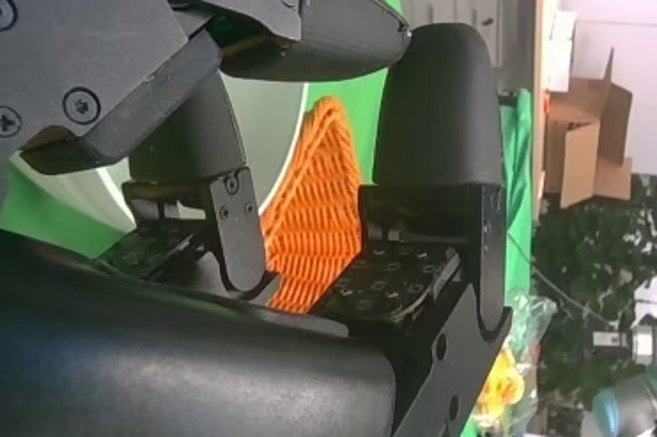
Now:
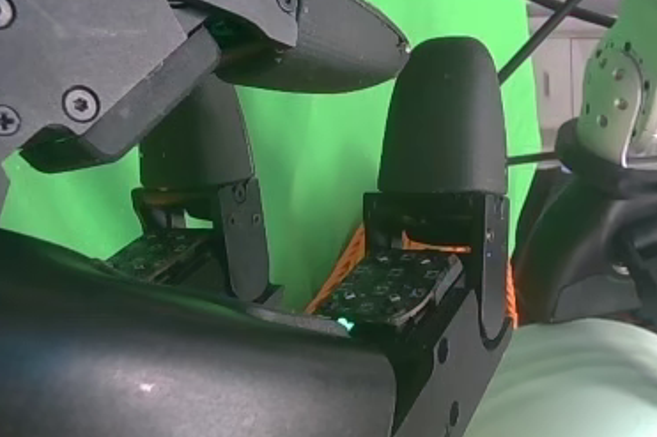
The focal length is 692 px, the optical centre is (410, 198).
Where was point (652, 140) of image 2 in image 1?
hidden
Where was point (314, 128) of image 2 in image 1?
hidden
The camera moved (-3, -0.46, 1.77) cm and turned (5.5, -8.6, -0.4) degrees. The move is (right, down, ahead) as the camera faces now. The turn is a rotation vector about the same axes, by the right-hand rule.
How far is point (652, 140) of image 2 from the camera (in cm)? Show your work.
In image 1: hidden, so can't triangulate
Depth by eye ≈ 29.2 cm
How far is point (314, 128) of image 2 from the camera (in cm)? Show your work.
In image 1: hidden, so can't triangulate
Depth by eye ≈ 41.9 cm
